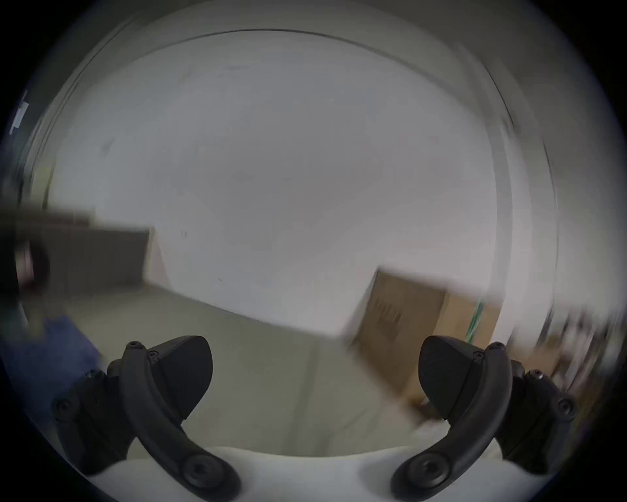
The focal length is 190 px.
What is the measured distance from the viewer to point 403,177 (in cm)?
110.4

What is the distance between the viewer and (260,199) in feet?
3.349

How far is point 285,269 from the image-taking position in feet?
3.477

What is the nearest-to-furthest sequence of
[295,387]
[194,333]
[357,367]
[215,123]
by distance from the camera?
[295,387] → [194,333] → [357,367] → [215,123]

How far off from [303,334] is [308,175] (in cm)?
97.1

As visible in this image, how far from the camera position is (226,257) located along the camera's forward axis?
100.3cm

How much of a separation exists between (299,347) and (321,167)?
1034mm

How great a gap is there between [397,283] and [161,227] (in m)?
1.395

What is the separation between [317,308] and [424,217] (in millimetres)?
946

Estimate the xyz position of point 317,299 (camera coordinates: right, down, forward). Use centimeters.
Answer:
(2.5, 28.8, 109.7)

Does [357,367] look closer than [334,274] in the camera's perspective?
Yes

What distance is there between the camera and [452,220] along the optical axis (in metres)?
1.152

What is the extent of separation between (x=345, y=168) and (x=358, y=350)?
106.5cm

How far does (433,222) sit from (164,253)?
5.963 feet

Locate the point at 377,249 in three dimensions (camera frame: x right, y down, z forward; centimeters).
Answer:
(40.3, -1.4, 112.3)

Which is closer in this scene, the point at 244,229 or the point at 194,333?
the point at 194,333

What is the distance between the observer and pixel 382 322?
2.674 ft

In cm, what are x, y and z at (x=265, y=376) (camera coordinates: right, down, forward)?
(-17.4, 45.7, 56.5)

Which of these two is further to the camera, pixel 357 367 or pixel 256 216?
pixel 256 216

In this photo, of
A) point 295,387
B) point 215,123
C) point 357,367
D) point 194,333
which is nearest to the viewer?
point 295,387

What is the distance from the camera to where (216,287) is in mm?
995

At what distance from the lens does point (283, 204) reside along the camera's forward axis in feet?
3.418

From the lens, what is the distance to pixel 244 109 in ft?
3.141
